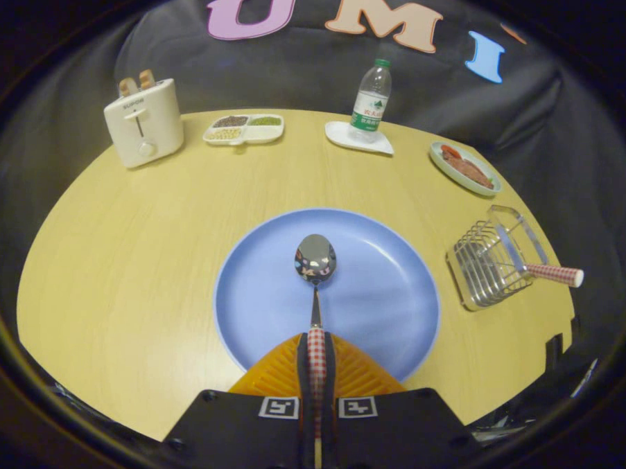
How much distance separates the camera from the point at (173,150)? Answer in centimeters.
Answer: 33.7 cm
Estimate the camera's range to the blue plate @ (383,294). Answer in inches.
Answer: 8.1 in
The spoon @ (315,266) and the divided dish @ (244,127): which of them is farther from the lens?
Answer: The divided dish
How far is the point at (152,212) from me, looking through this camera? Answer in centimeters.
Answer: 25.5 cm
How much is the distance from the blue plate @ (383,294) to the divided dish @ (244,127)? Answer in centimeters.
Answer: 42.1 cm
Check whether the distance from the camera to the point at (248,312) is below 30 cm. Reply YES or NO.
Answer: YES
